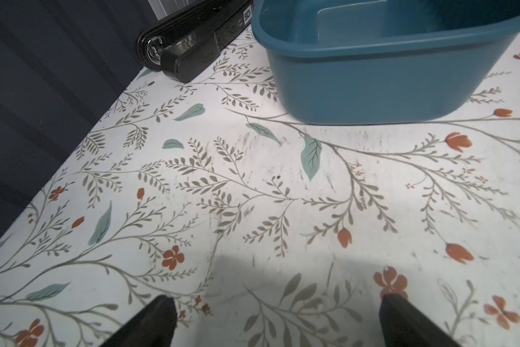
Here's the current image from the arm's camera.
How far must I translate sideways so my jaws align with the teal storage box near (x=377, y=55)? A rough figure will do.
=> 55 millimeters to the right
From the gripper's perspective, how far above or below its aim is the black stapler-like bar near (x=181, y=45)? A rough figure will do.
=> 104 millimeters up
vertical offset, wrist-cam image, gripper line to the teal storage box
A rough figure will do.
=> 91 millimeters up
How far must you still advance to be level with the teal storage box? A rough figure will do.
=> roughly 69 millimeters
